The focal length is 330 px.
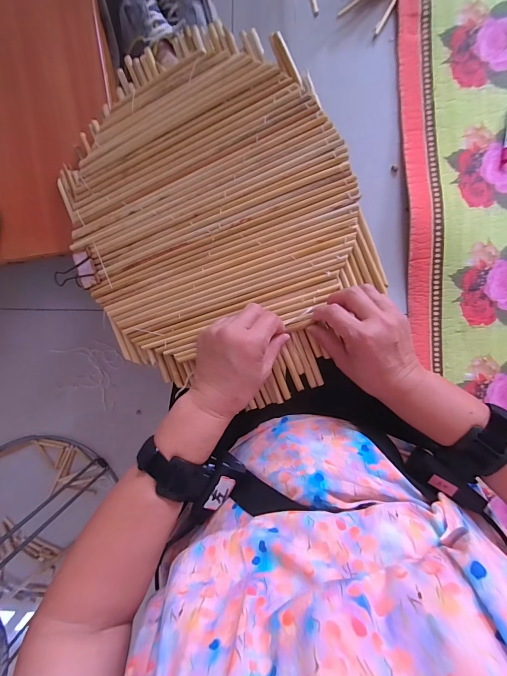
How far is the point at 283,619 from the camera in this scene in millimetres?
196

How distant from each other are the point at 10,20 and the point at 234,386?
57.6 cm

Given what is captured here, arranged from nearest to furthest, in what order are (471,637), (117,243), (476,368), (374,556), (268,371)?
(471,637), (374,556), (268,371), (117,243), (476,368)

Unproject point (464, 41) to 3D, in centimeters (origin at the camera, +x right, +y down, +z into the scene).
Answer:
(40.7, -57.4, 63.0)

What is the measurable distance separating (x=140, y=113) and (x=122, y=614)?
0.52m

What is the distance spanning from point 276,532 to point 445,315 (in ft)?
1.87

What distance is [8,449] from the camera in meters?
0.72

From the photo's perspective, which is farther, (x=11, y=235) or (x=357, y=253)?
(x=11, y=235)

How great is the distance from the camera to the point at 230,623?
0.663 ft

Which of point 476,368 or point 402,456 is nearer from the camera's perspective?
point 402,456

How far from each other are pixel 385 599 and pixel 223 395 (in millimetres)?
185

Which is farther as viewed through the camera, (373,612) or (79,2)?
(79,2)

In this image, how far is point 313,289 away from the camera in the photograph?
373 mm

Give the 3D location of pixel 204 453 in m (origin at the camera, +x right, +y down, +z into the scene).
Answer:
(-0.047, 0.110, 0.310)

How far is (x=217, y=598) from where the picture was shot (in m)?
0.23

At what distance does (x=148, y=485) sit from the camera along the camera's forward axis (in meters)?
0.30

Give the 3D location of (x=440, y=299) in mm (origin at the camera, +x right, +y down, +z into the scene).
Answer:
(373, -77, 650)

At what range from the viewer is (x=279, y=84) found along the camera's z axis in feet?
1.14

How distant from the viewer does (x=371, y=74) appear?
0.65m

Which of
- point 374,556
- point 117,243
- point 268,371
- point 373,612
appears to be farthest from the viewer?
point 117,243

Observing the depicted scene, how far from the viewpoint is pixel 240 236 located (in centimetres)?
38.1

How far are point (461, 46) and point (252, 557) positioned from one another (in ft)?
3.02

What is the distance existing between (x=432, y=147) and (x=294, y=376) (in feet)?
1.89
